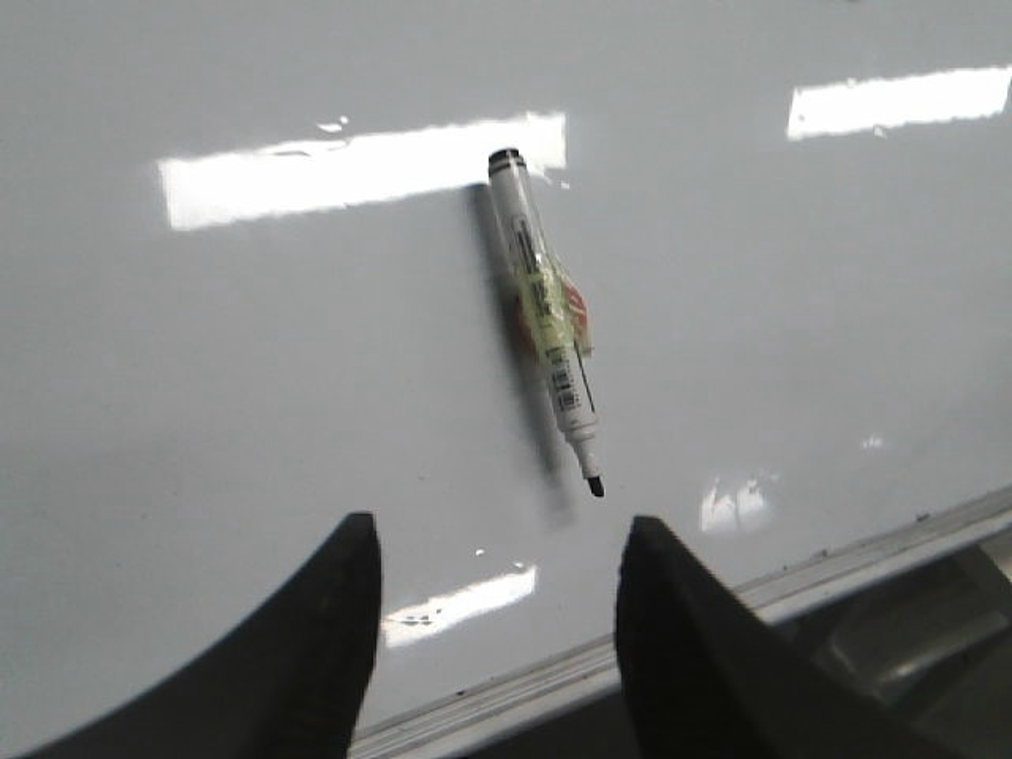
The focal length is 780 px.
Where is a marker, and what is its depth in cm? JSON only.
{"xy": [539, 275], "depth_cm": 29.2}
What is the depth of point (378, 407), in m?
0.283
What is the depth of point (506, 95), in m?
0.331
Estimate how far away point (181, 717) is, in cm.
6.4
